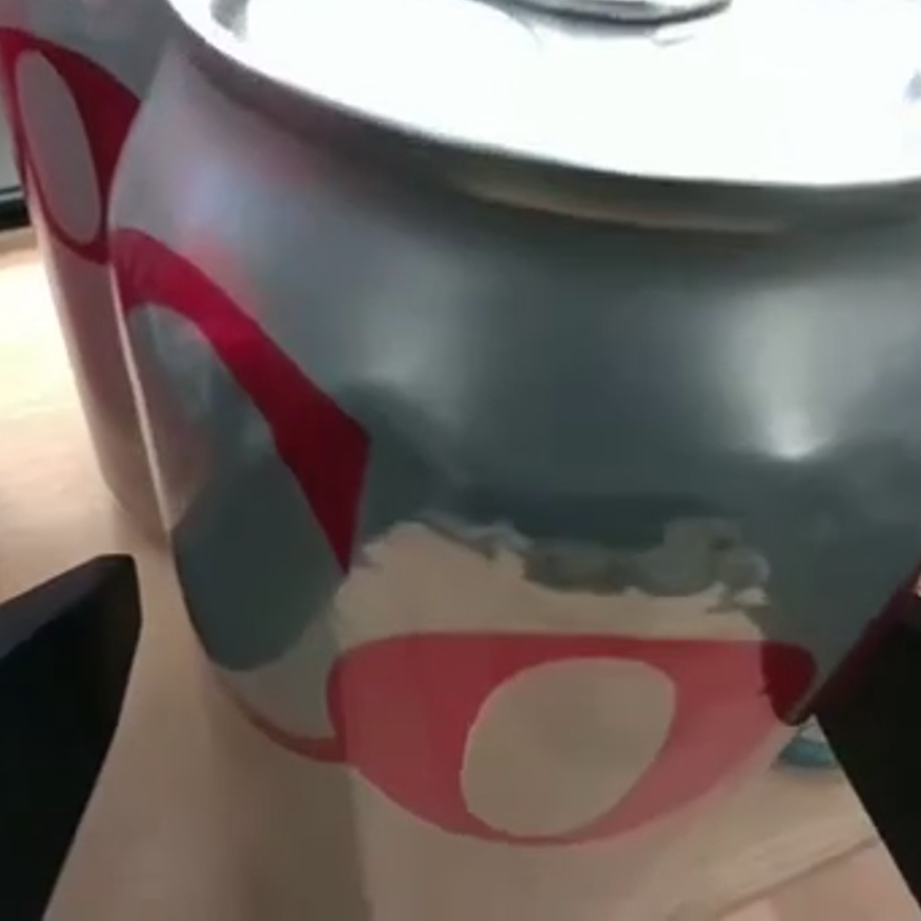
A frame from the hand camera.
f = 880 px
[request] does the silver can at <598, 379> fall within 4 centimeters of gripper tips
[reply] no
